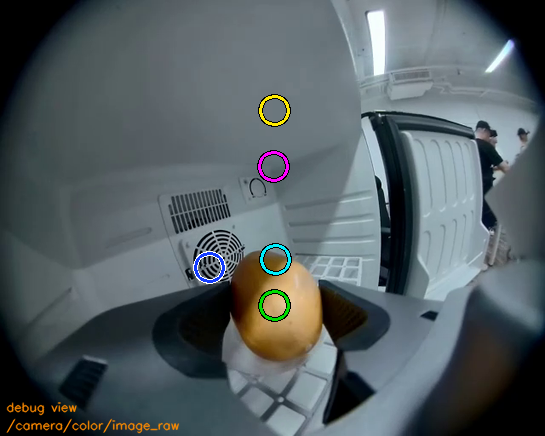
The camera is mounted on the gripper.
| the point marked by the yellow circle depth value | 9.2 cm. |
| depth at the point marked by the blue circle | 15.8 cm. |
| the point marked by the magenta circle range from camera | 26.9 cm. |
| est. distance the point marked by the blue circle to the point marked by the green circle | 11.9 cm. |
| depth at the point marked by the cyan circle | 10.4 cm. |
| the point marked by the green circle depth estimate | 7.9 cm. |
